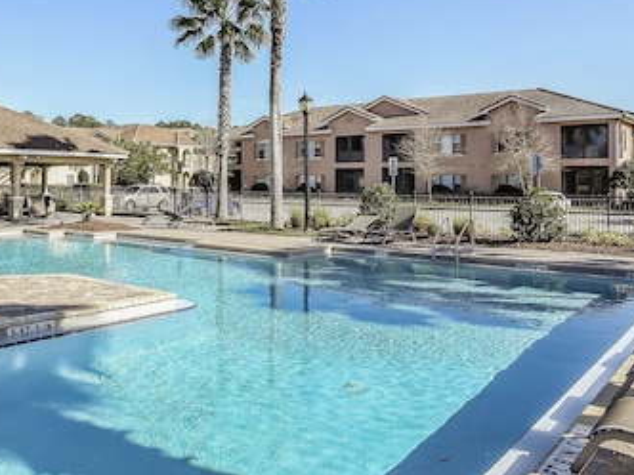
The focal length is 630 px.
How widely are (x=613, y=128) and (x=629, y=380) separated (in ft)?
131

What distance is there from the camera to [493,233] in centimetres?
1998

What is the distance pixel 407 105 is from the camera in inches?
1972

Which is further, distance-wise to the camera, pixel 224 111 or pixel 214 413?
pixel 224 111

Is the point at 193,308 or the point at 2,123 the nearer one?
the point at 193,308

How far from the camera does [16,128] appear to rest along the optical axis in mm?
25438

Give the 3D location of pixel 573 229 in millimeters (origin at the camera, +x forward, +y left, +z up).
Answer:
(21135, -7792, 322)

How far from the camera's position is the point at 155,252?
17945mm

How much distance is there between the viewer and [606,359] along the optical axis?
812cm

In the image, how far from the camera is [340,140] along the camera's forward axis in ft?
168

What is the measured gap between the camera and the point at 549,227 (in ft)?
59.9

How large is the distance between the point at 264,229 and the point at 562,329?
1266 cm

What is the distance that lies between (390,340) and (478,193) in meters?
37.4

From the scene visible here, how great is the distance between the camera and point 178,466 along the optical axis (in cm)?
520

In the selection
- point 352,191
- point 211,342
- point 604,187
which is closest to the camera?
point 211,342

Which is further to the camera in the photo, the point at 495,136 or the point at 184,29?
the point at 495,136

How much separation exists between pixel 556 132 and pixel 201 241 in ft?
105

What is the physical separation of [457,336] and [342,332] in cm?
163

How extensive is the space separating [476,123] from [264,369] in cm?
4080

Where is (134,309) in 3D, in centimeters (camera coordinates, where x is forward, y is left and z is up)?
(946, 280, -111)

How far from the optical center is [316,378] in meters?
7.55

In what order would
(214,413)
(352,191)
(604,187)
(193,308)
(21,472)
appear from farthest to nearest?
(352,191) → (604,187) → (193,308) → (214,413) → (21,472)

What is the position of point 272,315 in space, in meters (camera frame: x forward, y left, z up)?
(10.62, 0.78, -1.28)
